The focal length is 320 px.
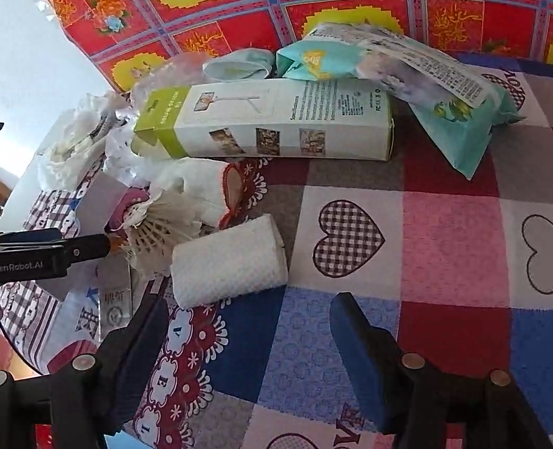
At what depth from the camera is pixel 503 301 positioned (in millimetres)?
157

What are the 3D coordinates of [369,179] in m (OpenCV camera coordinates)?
(0.070, -0.033, 0.229)

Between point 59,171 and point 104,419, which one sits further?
point 59,171

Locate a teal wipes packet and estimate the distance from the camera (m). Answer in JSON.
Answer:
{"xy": [448, 101], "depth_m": 0.153}

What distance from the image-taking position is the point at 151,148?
271mm

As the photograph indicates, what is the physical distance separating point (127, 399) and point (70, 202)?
1.138ft

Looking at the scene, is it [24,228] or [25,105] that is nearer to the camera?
[24,228]

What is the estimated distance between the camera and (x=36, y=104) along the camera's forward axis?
19.80 inches

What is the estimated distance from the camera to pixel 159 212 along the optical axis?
222 millimetres

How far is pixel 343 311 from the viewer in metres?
0.107

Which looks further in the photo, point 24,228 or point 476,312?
point 24,228

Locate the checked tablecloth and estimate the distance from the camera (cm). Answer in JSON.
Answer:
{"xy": [458, 283], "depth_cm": 17.3}

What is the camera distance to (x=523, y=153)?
0.638 ft

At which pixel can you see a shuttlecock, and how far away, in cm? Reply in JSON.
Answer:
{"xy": [162, 226], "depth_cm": 22.6}

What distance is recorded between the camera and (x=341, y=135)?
21.7cm

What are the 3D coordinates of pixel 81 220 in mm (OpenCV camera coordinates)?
(-159, -2, 226)

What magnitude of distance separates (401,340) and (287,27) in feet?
1.050

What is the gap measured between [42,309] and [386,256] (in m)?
0.330

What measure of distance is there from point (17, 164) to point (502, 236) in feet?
3.844

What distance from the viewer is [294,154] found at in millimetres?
246

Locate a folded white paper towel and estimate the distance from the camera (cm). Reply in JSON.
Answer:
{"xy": [227, 265], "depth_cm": 20.8}
